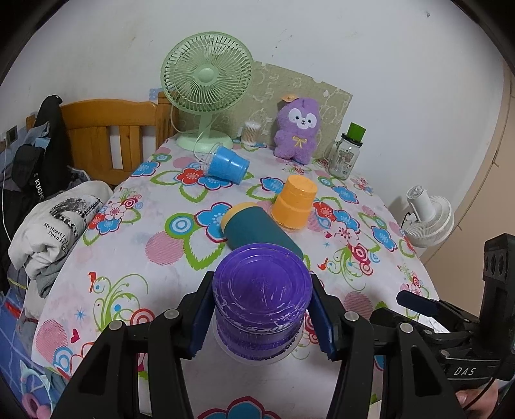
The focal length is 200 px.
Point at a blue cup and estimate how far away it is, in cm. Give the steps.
Location: (226, 165)
Edge pixels: (208, 158), (246, 171)
Span in the image = sqrt((246 - 208)^2 + (171 - 158)^2) = 40 px
Physical span ≈ 8.1 cm
Distance = focal length * physical span / span in the image = 200 * 8.1 / 40 = 40.5 cm
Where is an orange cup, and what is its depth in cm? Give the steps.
Location: (292, 207)
Edge pixels: (279, 194), (311, 210)
Span in the image = sqrt((311 - 279)^2 + (210 - 194)^2) = 36 px
Physical span ≈ 5.8 cm
Distance = focal length * physical span / span in the image = 200 * 5.8 / 36 = 32.2 cm
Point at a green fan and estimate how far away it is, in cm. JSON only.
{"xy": [206, 73], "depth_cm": 32.4}
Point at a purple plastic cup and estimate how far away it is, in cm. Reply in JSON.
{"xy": [261, 282], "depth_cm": 9.9}
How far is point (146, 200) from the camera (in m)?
0.310
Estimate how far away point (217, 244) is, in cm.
28.1
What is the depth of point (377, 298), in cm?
26.6
